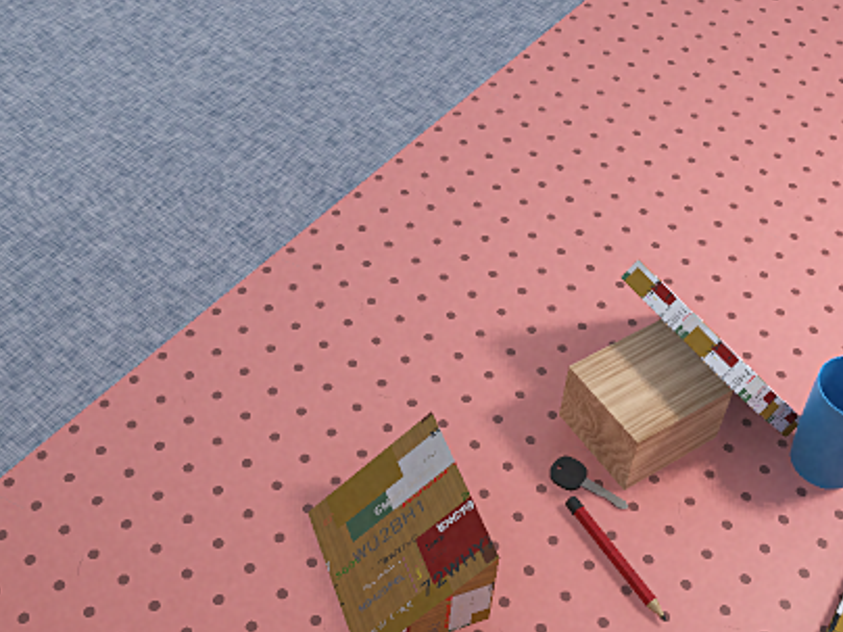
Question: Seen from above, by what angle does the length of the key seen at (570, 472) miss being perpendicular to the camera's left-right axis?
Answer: 57°

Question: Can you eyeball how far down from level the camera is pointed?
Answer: 50°

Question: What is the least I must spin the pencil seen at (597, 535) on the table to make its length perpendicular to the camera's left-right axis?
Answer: 35°

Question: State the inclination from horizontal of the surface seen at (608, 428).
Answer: 89°

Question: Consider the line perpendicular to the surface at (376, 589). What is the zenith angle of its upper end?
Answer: 42°

